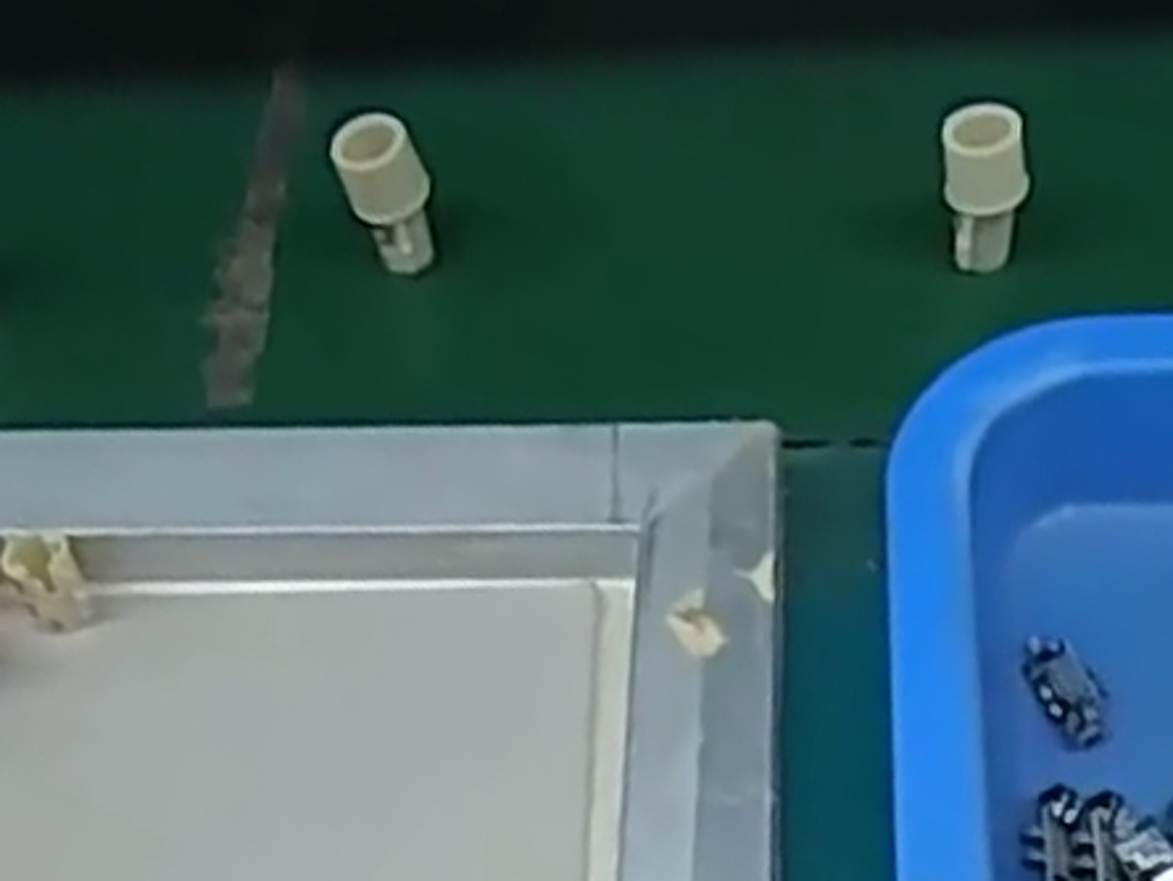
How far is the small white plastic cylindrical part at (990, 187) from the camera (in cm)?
43.8
